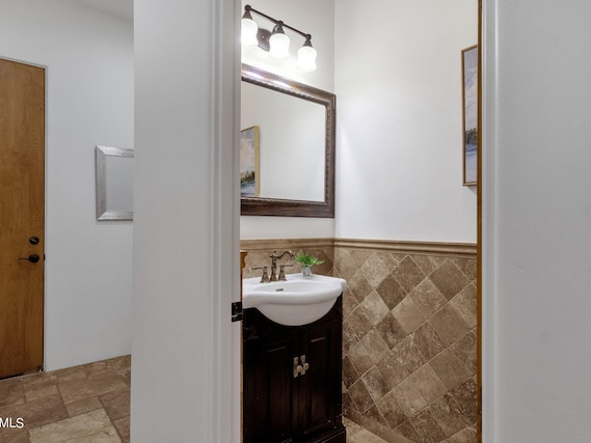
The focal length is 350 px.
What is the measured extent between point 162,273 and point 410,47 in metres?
1.83

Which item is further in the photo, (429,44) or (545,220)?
(429,44)

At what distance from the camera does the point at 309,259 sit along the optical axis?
7.00 feet

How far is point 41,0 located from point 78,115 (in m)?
0.87

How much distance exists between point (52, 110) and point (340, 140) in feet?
7.37

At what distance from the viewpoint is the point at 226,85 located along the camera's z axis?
1.06 metres

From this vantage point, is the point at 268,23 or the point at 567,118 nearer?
the point at 567,118

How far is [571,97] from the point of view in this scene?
43 centimetres

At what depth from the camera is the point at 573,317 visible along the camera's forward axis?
0.43m

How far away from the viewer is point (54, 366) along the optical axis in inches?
106

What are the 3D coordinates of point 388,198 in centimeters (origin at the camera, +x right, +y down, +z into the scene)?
(56, -14, 216)

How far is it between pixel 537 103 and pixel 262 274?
173cm

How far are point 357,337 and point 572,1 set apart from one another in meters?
2.08

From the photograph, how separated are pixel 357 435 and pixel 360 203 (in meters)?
1.40

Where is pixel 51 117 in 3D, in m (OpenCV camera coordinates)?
(-1.91, -0.81, 2.69)

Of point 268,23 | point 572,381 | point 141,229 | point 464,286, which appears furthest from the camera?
point 268,23

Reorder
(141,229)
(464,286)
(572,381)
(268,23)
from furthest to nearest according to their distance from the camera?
1. (268,23)
2. (464,286)
3. (141,229)
4. (572,381)

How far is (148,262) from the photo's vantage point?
4.59ft

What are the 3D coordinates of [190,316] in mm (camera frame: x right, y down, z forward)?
(-341, 310, 1133)

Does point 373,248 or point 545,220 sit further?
point 373,248

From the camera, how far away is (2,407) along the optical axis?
2.15m

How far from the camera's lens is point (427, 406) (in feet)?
6.28

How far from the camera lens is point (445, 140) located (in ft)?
6.27
